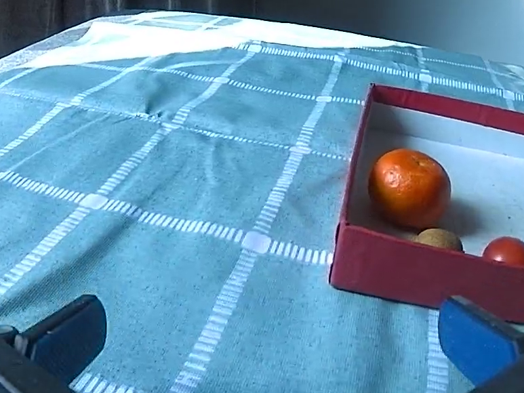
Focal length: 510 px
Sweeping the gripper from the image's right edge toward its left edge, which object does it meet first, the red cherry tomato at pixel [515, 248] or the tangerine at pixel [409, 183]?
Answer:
the red cherry tomato
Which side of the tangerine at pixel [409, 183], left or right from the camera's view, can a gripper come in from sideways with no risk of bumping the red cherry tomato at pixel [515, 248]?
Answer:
left
